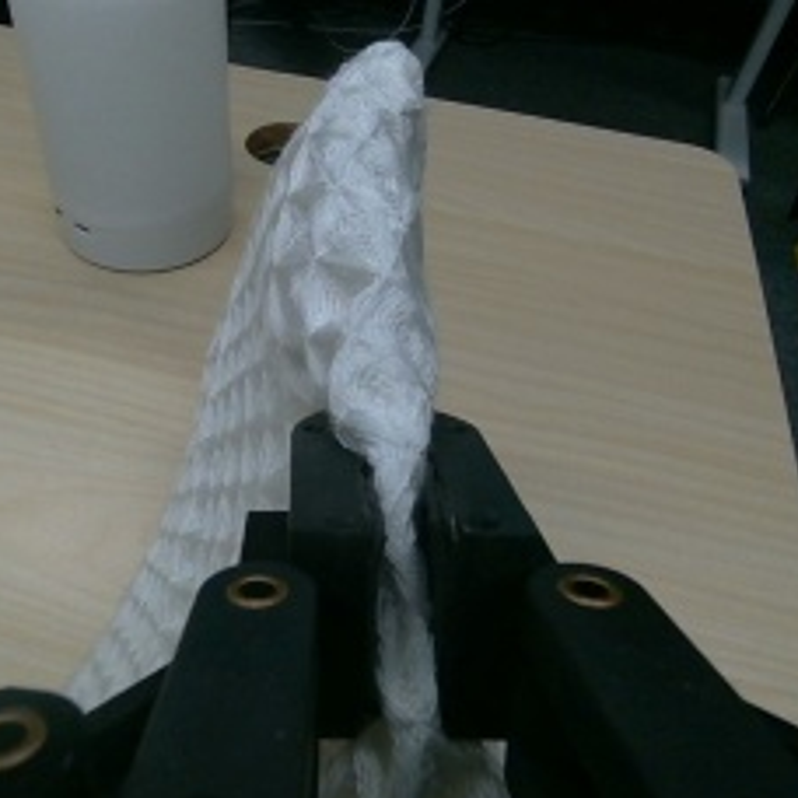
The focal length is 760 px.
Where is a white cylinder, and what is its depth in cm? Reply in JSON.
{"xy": [124, 57], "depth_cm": 27.5}
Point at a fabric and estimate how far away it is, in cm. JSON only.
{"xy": [323, 341], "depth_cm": 10.0}
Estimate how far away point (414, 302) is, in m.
0.097
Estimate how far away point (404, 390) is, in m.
0.093
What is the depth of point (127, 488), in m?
0.269
